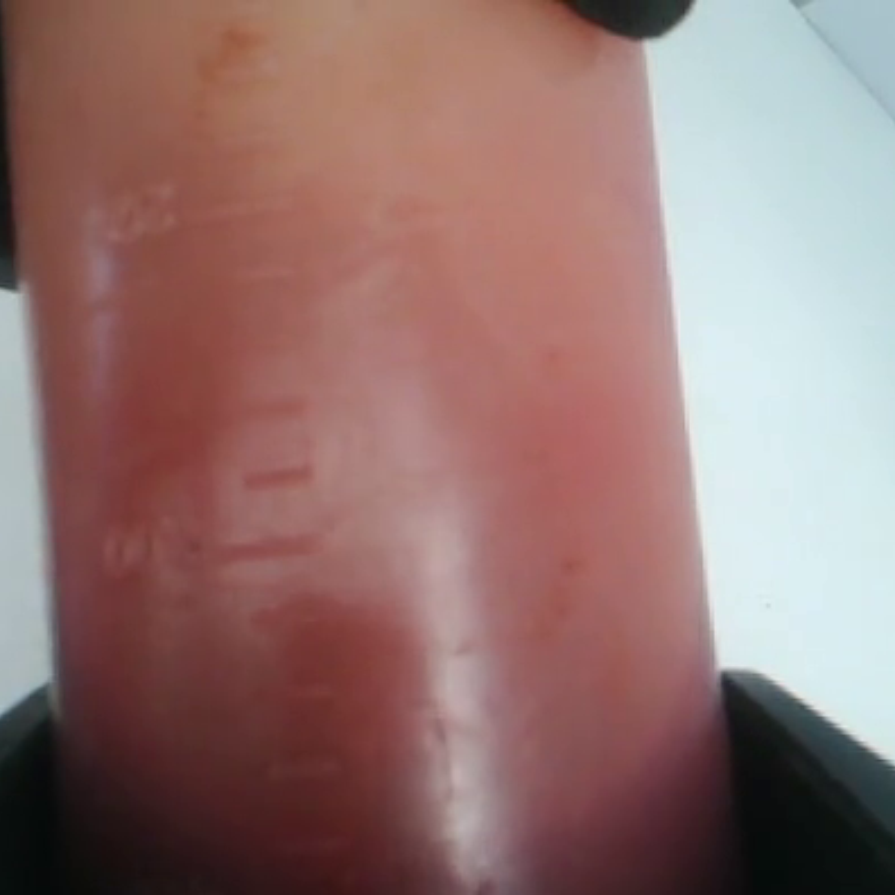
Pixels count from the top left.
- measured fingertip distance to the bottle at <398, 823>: 37 millimetres
